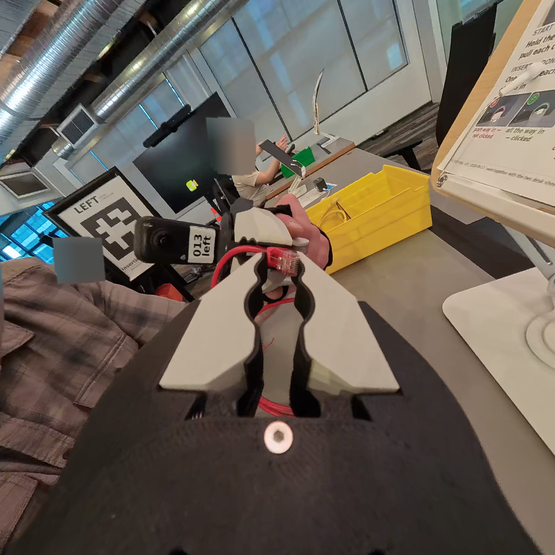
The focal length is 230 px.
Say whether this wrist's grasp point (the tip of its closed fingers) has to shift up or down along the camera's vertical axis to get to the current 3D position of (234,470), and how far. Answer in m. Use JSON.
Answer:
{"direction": "down", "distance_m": 0.052}

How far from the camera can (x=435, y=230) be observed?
0.46 m

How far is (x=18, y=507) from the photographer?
0.23 m

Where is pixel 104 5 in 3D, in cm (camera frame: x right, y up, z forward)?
(-164.9, 259.4, 221.9)

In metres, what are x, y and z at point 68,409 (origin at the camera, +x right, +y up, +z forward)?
(-0.273, -0.173, 0.305)

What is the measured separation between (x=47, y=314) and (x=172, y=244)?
0.26m

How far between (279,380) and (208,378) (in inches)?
13.63

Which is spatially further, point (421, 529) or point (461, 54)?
point (461, 54)

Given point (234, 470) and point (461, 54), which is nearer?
point (234, 470)

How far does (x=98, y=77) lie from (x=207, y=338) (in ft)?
18.42

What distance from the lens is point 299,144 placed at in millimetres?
4576

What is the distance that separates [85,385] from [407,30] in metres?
5.82

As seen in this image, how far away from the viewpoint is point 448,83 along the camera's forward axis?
3.333ft

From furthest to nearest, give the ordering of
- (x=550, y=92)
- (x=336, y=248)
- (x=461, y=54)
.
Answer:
1. (x=461, y=54)
2. (x=336, y=248)
3. (x=550, y=92)

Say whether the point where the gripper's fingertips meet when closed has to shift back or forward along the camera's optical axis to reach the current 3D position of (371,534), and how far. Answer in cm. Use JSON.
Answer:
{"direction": "back", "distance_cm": 11.4}

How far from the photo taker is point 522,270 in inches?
12.08

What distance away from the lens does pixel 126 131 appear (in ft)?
14.93

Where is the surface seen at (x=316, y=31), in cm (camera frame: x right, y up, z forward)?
(63.2, 399.2, 378.5)

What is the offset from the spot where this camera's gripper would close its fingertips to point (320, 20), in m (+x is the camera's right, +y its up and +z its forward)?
(0.684, 4.080, 3.560)

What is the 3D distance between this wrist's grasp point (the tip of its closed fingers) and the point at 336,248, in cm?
36.0

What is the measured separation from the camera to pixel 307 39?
3.84 m

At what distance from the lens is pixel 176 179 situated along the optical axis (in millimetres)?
3658

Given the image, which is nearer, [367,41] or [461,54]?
[461,54]

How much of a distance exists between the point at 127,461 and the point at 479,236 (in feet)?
1.68

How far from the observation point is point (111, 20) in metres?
2.38

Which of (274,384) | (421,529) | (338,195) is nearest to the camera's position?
(421,529)

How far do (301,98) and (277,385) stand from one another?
17.065 feet
